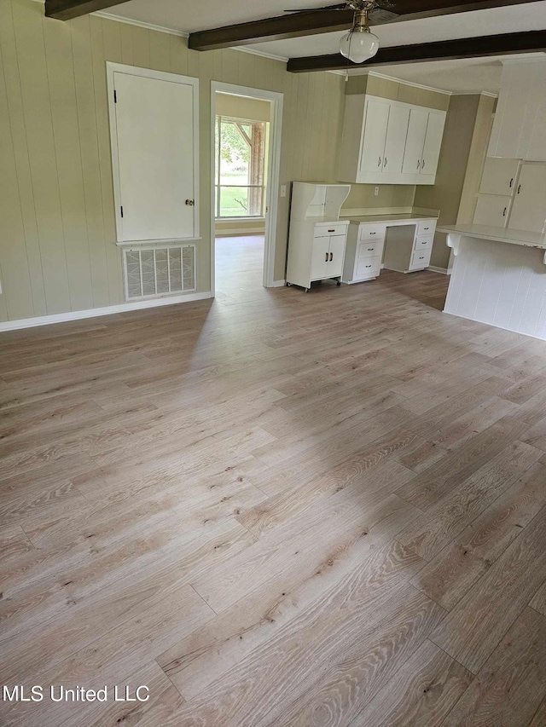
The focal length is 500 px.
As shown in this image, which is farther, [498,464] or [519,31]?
[519,31]

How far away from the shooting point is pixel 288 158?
19.3 ft

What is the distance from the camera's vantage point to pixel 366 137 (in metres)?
6.22

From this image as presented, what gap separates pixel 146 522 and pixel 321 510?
82cm

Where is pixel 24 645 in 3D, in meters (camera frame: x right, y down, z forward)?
(-0.83, 0.94, 1.66)

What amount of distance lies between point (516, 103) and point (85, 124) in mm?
4140

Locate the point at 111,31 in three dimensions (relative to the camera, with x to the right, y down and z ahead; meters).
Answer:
(-1.36, -2.79, 4.18)

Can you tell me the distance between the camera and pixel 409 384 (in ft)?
12.3

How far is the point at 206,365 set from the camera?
3.90 meters

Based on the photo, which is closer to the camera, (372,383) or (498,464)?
(498,464)

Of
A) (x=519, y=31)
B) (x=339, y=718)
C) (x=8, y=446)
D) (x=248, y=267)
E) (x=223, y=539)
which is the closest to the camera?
(x=339, y=718)

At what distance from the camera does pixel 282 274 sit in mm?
6391

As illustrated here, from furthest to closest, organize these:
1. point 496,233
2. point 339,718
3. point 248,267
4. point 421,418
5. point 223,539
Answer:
point 248,267 > point 496,233 > point 421,418 > point 223,539 > point 339,718

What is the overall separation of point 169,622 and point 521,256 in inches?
179

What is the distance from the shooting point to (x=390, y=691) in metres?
1.58

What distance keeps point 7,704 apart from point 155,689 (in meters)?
0.43

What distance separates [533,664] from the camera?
5.55 ft

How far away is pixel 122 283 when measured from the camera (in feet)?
16.3

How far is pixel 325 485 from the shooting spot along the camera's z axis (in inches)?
101

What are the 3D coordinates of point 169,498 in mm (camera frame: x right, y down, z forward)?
(-500, 651, 2395)

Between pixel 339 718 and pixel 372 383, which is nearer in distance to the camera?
pixel 339 718

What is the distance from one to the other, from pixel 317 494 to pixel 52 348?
2.69 metres

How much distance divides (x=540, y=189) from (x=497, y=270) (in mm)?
1417
